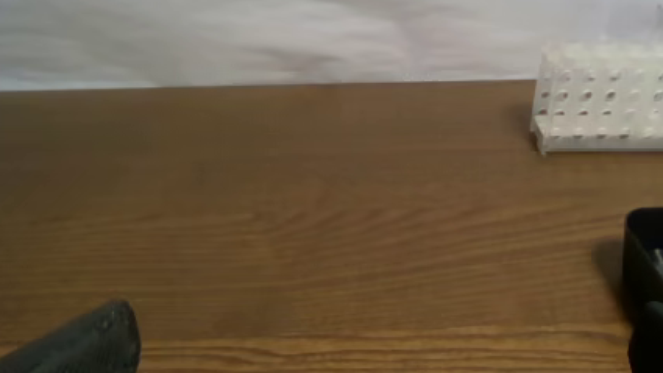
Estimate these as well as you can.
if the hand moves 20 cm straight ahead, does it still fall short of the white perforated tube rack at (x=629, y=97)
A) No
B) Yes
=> B
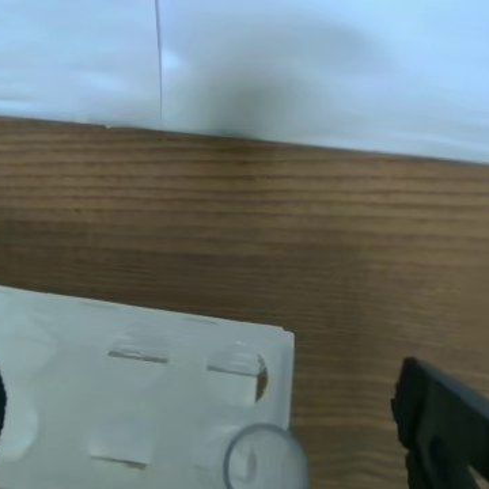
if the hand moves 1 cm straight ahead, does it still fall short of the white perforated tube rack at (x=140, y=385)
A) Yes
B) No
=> A
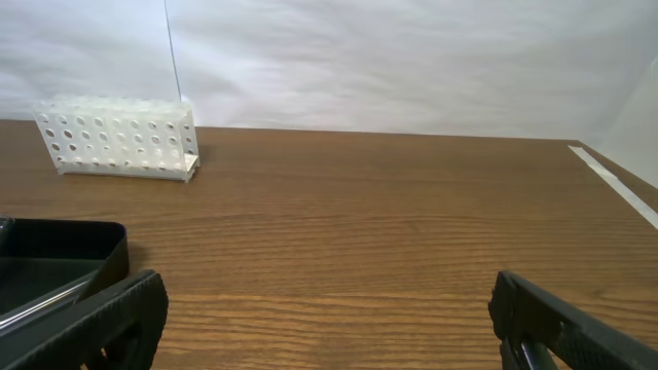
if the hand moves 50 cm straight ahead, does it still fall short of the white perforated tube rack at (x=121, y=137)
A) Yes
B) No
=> B
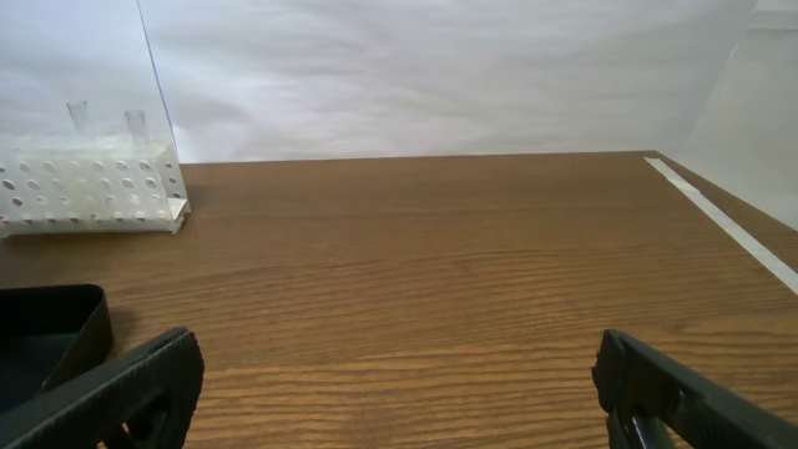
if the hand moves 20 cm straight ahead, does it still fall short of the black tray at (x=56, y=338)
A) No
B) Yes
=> A
